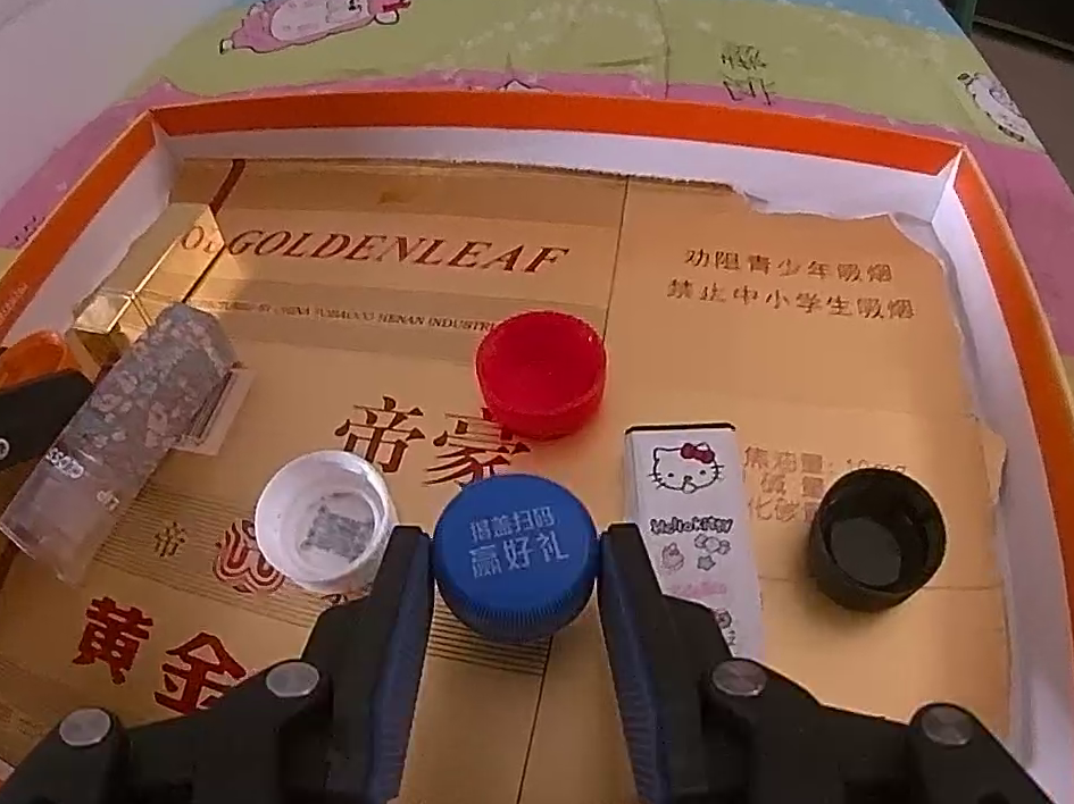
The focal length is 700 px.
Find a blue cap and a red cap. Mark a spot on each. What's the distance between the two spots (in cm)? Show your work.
Blue cap: at (516, 553), depth ~ 11.6 cm
Red cap: at (541, 363), depth ~ 16.8 cm
Gap across the image ~ 3.3 cm
Depth gap = 16.8 - 11.6 = 5.2 cm
Straight-line distance = sqrt(gap across the image**2 + depth gap**2) = sqrt(3.3**2 + 5.2**2) = 6.2 cm
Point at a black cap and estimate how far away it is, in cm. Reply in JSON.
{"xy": [876, 527], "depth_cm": 13.6}
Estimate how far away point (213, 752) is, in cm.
6.3
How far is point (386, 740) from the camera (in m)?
0.076
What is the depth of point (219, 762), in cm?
6.2
